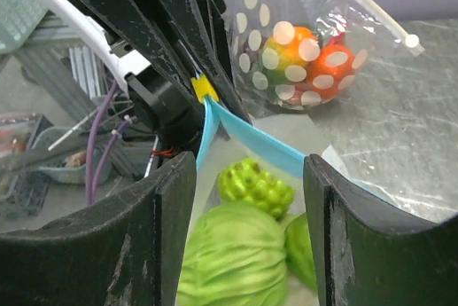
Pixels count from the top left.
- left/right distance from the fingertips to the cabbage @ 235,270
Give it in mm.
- Best guess: 15 mm to the left.
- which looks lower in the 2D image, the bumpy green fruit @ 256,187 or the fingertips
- The bumpy green fruit @ 256,187 is lower in the 2D image.
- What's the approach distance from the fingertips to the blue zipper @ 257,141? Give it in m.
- 0.02 m in the pointing direction.
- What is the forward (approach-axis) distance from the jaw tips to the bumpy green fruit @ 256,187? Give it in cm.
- 7 cm along the approach axis.
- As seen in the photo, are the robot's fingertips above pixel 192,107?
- No.
